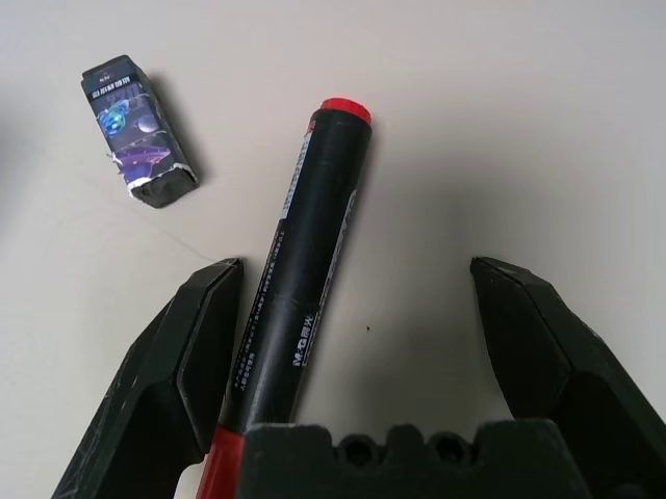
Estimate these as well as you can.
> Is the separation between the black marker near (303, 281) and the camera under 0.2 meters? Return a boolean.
True
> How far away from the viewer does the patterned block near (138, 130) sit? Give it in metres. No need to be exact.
0.11 meters
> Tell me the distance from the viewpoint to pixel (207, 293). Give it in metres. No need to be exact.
0.09 meters
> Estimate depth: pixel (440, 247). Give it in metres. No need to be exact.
0.12 meters
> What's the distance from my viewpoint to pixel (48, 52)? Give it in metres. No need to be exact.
0.13 meters
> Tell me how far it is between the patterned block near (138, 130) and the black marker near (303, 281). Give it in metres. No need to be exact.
0.06 meters
